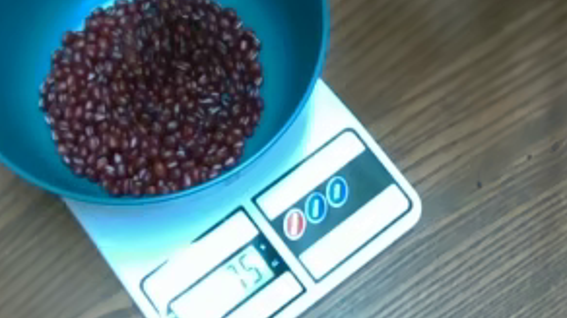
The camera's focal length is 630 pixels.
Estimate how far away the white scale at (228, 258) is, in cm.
33.6
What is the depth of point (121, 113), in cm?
32.3
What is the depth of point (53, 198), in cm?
36.4
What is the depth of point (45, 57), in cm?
33.7
